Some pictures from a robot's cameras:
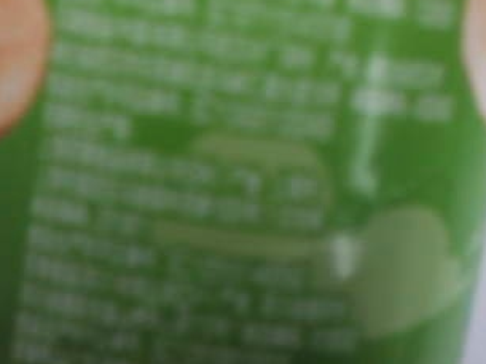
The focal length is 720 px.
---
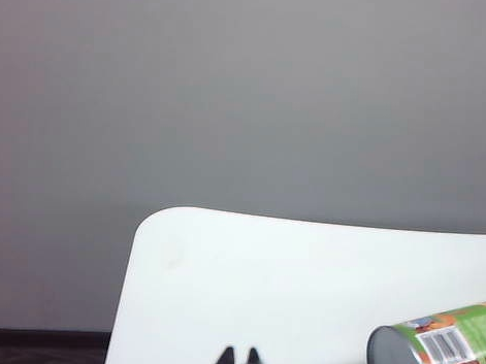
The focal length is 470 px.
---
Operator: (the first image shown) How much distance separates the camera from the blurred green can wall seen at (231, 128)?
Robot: 6.0 centimeters
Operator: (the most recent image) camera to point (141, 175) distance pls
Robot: 84.4 centimeters
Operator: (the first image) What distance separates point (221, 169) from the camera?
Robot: 6.1 centimeters
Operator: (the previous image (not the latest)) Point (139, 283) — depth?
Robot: 6.3 centimeters
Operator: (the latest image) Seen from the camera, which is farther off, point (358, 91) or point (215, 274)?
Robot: Point (358, 91)
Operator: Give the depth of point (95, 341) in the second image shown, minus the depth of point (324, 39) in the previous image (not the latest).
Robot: 104.5 centimeters
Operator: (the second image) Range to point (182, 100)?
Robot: 75.6 centimeters
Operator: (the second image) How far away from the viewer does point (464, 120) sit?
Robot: 77.2 centimeters
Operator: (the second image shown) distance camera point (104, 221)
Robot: 90.5 centimeters
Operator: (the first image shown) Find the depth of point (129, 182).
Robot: 6.1 centimeters
